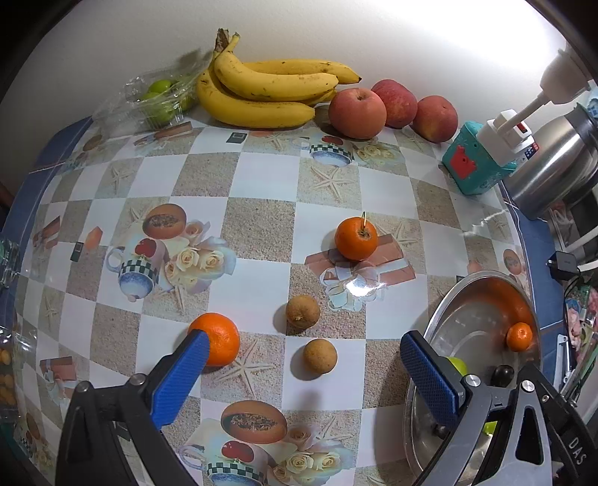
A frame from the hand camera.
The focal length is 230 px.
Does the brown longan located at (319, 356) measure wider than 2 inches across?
no
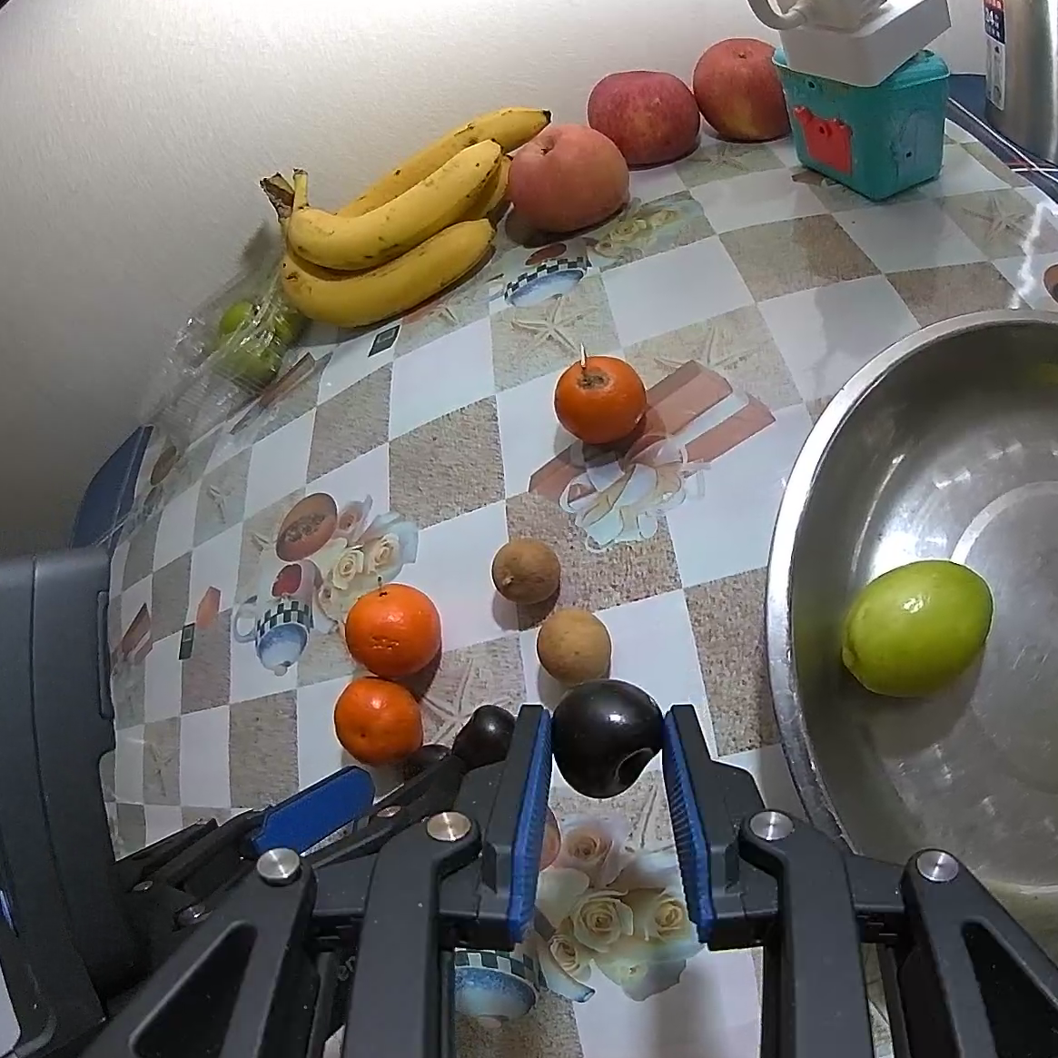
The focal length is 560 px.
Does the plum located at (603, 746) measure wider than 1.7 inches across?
no
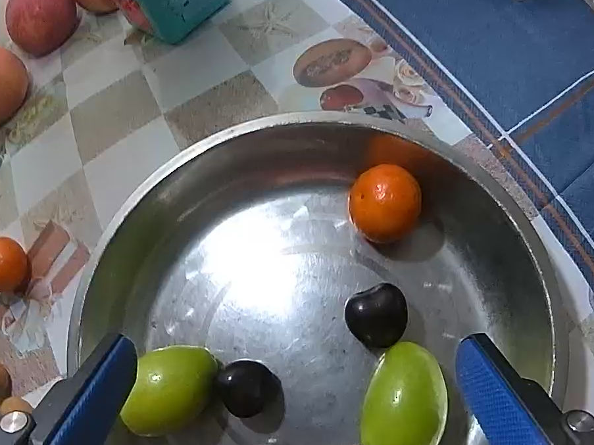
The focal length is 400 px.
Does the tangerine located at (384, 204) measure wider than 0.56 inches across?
yes
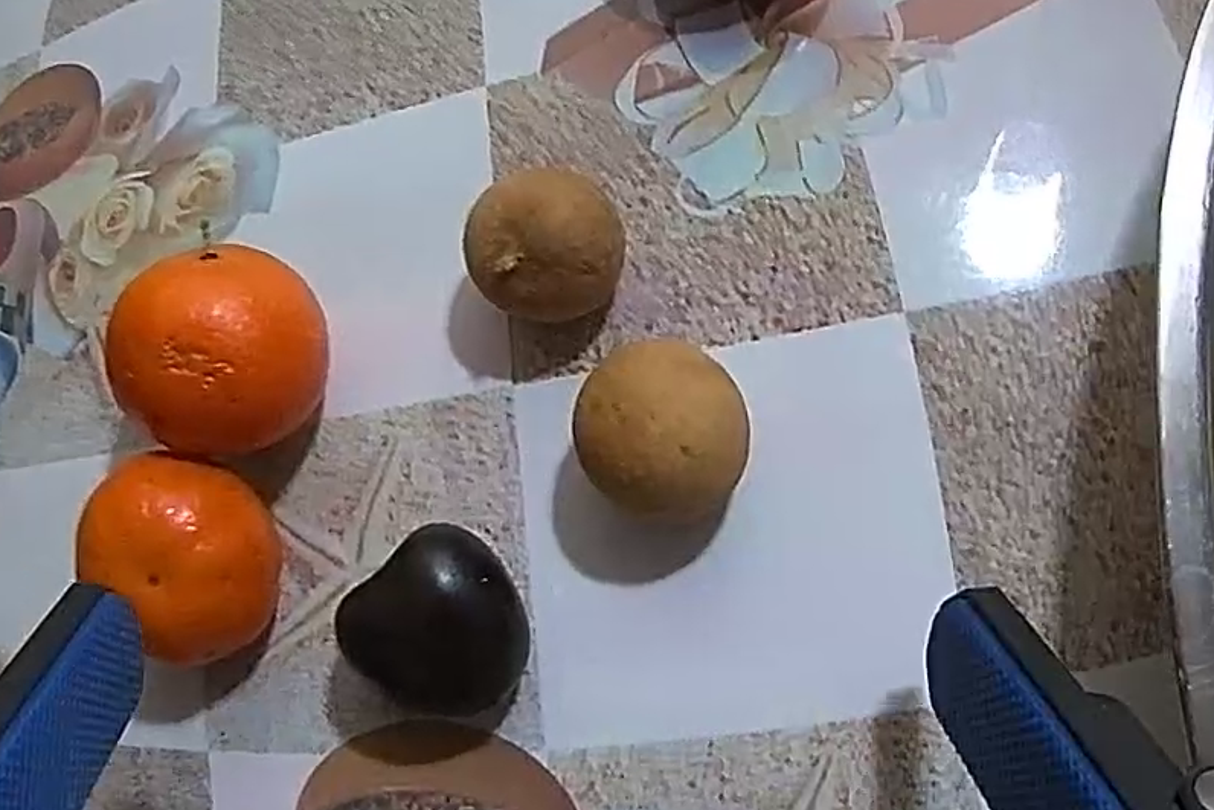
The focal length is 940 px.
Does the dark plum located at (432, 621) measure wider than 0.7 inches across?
yes
